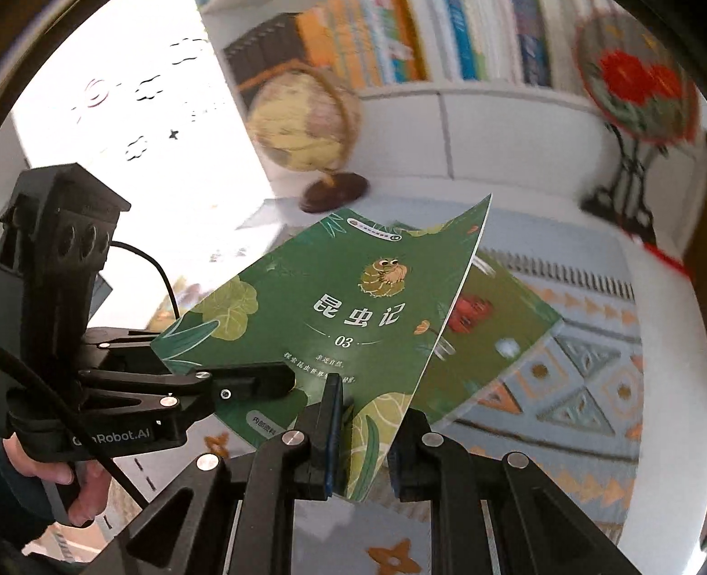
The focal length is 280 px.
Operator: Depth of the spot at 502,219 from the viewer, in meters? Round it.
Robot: 0.36m.
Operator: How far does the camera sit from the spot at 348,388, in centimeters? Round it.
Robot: 12cm.
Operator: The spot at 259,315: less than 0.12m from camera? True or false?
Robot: False.
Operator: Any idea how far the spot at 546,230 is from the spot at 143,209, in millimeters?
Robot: 1703mm.
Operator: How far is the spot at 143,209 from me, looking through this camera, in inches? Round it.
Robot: 46in.
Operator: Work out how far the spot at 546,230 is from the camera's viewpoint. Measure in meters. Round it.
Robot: 0.32m.
